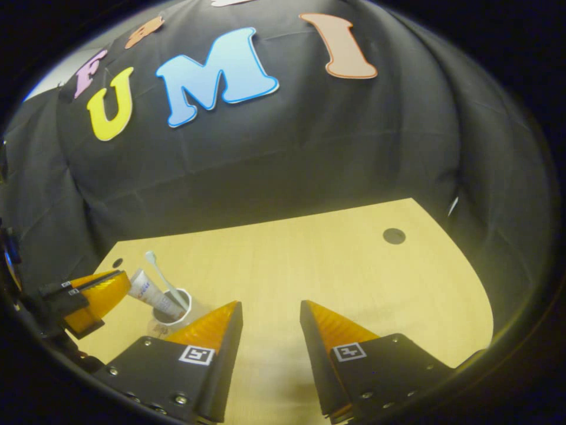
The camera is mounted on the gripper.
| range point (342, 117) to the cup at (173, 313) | 587 millimetres. |
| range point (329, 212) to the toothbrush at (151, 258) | 479 millimetres. |
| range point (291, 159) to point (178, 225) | 499 millimetres. |
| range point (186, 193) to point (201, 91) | 377 millimetres. |
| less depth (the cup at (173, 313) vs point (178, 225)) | The cup at (173, 313). |
